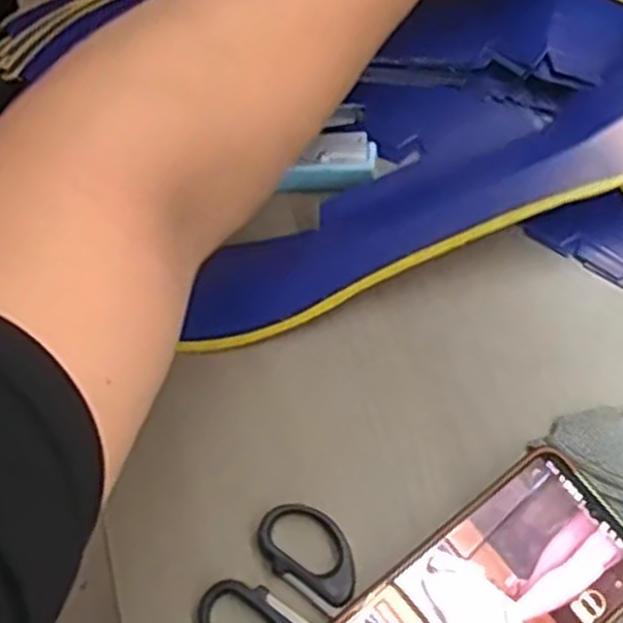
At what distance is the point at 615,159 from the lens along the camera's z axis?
396 millimetres

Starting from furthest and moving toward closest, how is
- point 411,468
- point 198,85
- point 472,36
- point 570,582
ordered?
point 472,36
point 411,468
point 570,582
point 198,85

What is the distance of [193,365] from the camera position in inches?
16.56

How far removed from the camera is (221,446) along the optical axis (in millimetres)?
400

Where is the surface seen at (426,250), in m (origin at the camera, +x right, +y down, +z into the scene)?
(0.057, -0.030, 0.406)

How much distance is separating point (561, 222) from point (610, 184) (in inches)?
1.40

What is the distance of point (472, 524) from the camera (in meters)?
0.35

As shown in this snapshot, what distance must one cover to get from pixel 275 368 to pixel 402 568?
0.12 m

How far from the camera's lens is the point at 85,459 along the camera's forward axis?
23.6cm

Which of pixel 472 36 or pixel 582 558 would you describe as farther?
pixel 472 36

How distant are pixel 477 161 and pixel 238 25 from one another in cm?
15.3

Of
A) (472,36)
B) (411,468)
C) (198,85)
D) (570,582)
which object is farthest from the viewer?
(472,36)

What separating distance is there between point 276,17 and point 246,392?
0.576ft

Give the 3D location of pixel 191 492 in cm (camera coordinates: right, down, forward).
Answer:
(-5.5, 8.4, 38.9)

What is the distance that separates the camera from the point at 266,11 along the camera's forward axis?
0.33 metres

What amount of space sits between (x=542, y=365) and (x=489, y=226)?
2.88 inches

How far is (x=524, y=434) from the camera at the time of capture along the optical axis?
38.2 centimetres

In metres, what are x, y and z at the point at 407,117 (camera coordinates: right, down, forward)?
(0.055, -0.110, 0.471)

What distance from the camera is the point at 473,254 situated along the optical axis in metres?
0.43

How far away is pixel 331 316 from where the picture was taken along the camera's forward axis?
1.381 ft

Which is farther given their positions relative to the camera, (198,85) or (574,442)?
(574,442)

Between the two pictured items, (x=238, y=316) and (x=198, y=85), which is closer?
(x=198, y=85)

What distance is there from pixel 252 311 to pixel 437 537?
5.75 inches
